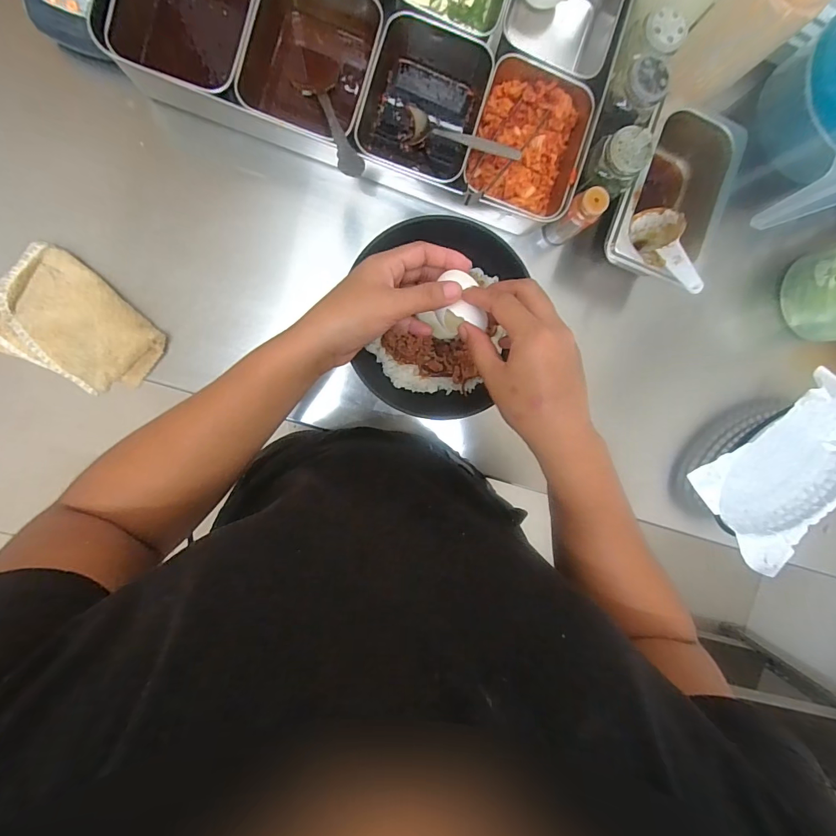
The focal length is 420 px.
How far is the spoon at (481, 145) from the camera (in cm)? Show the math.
Edge pixels: (399, 137), (522, 155)
Real size across the view ≈ 11.6 cm
Apparent size = √((522 - 399)² + (155 - 137)²) = 124 px
Distance = focal length · real size / apparent size = 420 · 11.6 / 124 = 39.3 cm
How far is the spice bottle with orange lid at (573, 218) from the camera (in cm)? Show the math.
Edge pixels: (604, 188), (547, 245)
Real size across the view ≈ 8.4 cm
Apparent size = √((604 - 547)² + (245 - 188)²) = 81 px
Distance = focal length · real size / apparent size = 420 · 8.4 / 81 = 43.6 cm
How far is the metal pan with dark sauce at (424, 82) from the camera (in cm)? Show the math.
Edge pixels: (445, 27), (402, 170)
Real size across the view ≈ 14.8 cm
Apparent size = √((445 - 402)² + (170 - 27)²) = 149 px
Distance = focal length · real size / apparent size = 420 · 14.8 / 149 = 41.7 cm
